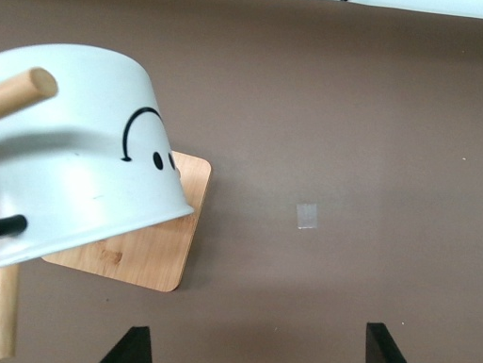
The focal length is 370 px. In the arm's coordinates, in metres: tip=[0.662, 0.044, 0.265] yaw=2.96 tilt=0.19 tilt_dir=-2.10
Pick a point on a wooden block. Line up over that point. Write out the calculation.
Wooden block: at (147, 256)
Going straight down, the gripper lands at: (261, 267)
Gap right in the image ≈ -0.131 m
Gap up in the image ≈ 0.016 m
Image right, in the arm's axes = (cos(yaw), sin(yaw)) = (cos(2.96), sin(2.96)) = (-0.984, 0.181)
Image up, in the arm's axes = (-sin(yaw), cos(yaw)) = (-0.181, -0.984)
Move = gap right × image right + gap up × image up = -0.131 × (-0.984, 0.181) + 0.016 × (-0.181, -0.984) = (0.126, -0.039) m
New position = tip + move = (0.662, 0.044) + (0.126, -0.039) = (0.788, 0.005) m
Length of the move = √(0.126² + (-0.039)²) = 0.132 m
Lined up before the move (within 0.02 m)? 0.132 ≥ 0.02, so no
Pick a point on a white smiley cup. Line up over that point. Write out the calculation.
White smiley cup: at (78, 162)
Going straight down, the gripper lands at: (261, 267)
Gap right in the image ≈ -0.076 m
Gap up in the image ≈ 0.076 m
Image right, in the arm's axes = (cos(yaw), sin(yaw)) = (cos(2.96), sin(2.96)) = (-0.984, 0.181)
Image up, in the arm's axes = (-sin(yaw), cos(yaw)) = (-0.181, -0.984)
Move = gap right × image right + gap up × image up = -0.076 × (-0.984, 0.181) + 0.076 × (-0.181, -0.984) = (0.061, -0.089) m
New position = tip + move = (0.662, 0.044) + (0.061, -0.089) = (0.723, -0.045) m
Length of the move = √(0.061² + (-0.089)²) = 0.108 m
Lined up before the move (within 0.02 m)? 0.108 ≥ 0.02, so no
